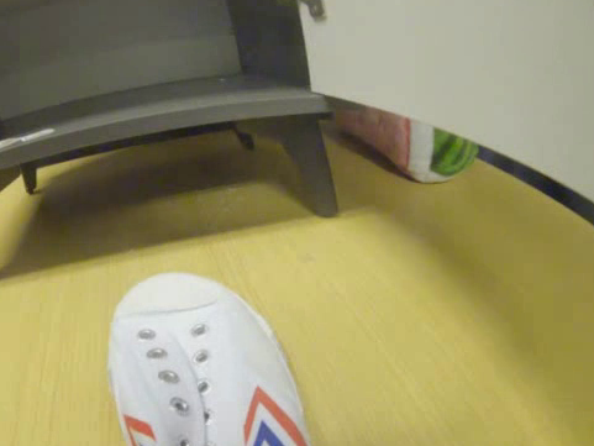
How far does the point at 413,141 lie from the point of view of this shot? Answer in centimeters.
about 47.1 centimeters
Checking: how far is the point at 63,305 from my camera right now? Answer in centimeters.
about 25.3 centimeters
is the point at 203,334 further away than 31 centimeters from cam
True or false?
false
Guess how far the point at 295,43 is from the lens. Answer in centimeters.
about 33.4 centimeters
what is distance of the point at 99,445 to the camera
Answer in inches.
about 5.9 inches
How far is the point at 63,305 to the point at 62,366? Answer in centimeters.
about 7.0 centimeters
